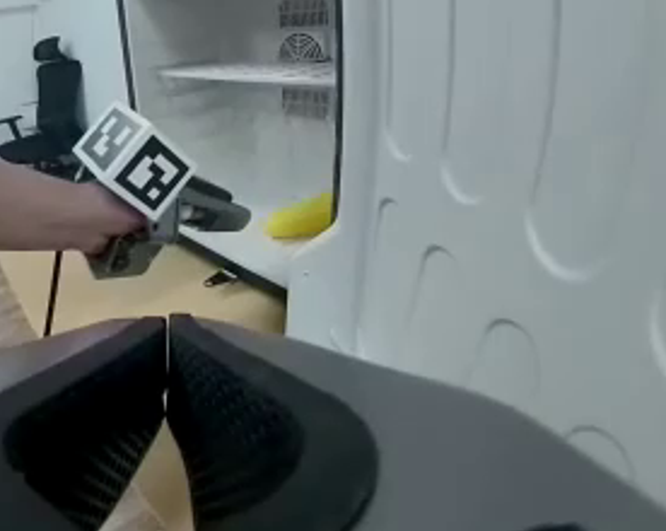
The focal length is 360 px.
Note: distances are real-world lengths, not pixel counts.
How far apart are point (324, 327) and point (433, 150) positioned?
0.643 ft

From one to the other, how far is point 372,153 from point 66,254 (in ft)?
1.812

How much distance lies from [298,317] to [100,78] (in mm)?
2183

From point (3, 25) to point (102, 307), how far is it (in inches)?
106.39

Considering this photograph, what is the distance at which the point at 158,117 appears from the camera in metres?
0.505

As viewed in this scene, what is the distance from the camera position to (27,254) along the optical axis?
0.507m

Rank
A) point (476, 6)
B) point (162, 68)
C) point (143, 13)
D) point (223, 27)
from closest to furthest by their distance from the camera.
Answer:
point (476, 6)
point (143, 13)
point (162, 68)
point (223, 27)

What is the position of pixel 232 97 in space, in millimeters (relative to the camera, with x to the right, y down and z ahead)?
(-169, -304, 613)

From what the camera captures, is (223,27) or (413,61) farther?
(223,27)

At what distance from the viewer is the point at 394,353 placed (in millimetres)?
286

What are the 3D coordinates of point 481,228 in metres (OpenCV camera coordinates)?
(0.069, -0.014, 0.182)

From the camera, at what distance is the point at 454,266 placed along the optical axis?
207 mm

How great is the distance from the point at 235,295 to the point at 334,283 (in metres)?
0.250

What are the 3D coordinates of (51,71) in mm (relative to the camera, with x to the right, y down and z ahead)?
(-1811, -1231, 1681)

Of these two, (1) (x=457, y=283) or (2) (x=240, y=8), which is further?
(2) (x=240, y=8)

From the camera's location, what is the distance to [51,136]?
1.825 m

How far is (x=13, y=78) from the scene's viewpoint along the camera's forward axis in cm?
167.4

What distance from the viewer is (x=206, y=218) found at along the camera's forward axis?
14.10 inches

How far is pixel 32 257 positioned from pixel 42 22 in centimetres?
255.3

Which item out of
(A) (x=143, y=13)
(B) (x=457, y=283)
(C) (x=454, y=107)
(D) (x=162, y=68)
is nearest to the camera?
(C) (x=454, y=107)

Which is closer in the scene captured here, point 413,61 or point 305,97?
point 413,61

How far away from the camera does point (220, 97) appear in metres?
0.600

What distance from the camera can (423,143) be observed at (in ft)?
0.688
